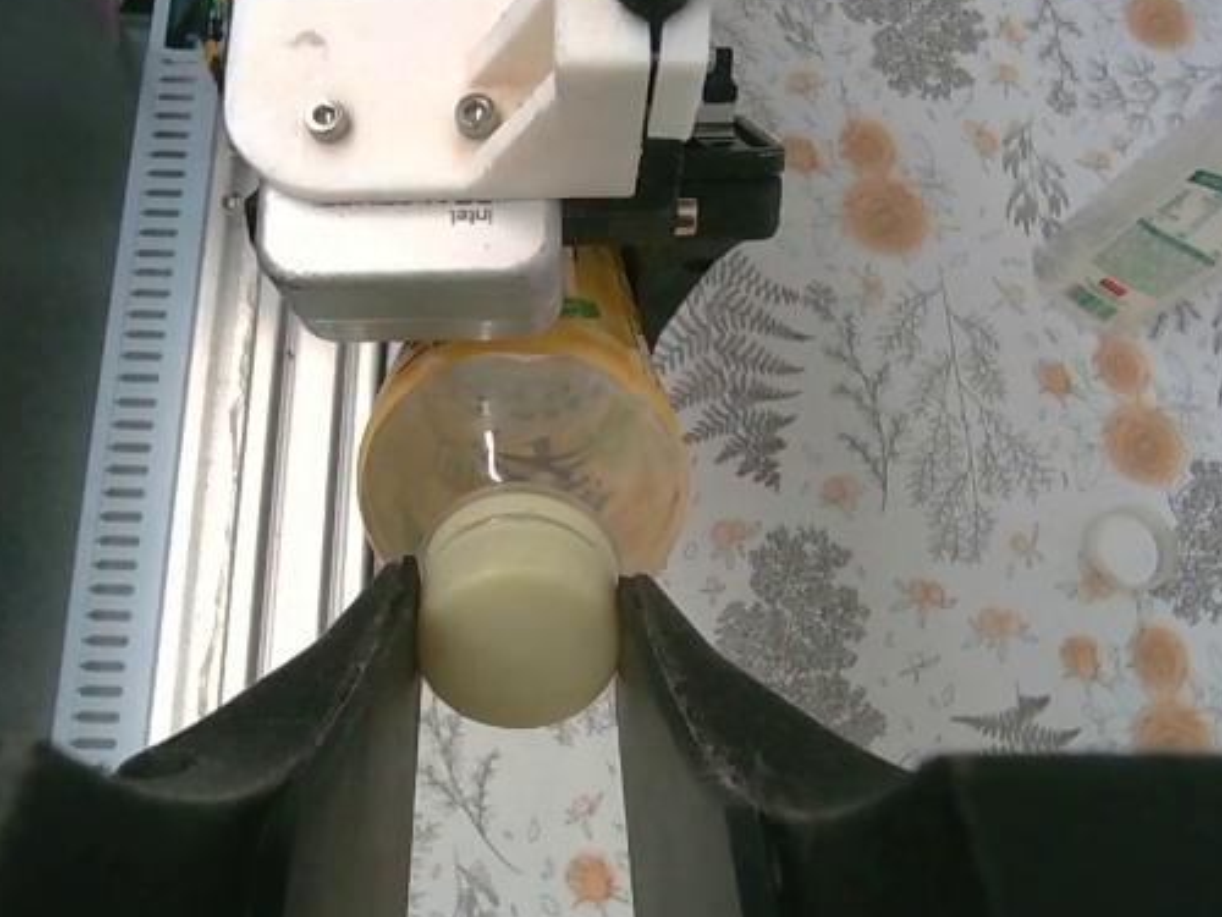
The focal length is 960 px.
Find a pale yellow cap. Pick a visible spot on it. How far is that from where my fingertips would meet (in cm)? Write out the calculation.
Where the fingertips would meet: pixel (523, 592), depth ≈ 14.9 cm
Pale yellow cap: pixel (519, 639), depth ≈ 13.8 cm
Forward = object depth - fingertip depth = 13.8 - 14.9 = -1.1 cm
Right of the fingertips ≈ -0.1 cm
Down from the fingertips ≈ 0.5 cm
Total distance = √(forward² + right² + down²) = √((-1.1)² + (-0.1)² + 0.5²) = 1.2 cm
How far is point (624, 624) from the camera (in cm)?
11.7
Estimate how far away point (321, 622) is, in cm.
43.0
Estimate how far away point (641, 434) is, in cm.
17.0
